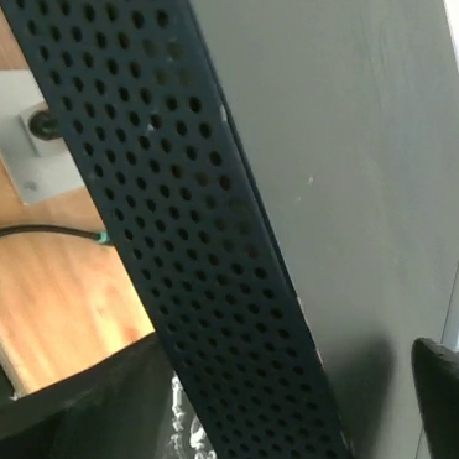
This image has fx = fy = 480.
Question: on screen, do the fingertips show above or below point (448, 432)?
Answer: The fingertips appear above point (448, 432) in the photo.

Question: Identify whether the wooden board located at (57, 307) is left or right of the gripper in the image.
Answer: Pretty sure it's left.

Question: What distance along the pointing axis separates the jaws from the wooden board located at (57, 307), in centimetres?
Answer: Looks like 15.3 centimetres.

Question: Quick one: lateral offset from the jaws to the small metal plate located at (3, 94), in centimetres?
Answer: From here, 22.7 centimetres to the left.

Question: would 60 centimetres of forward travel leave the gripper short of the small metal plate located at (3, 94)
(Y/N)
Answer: N

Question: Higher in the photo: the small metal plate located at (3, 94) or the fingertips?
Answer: In the photo, the small metal plate located at (3, 94) appears higher than the fingertips.

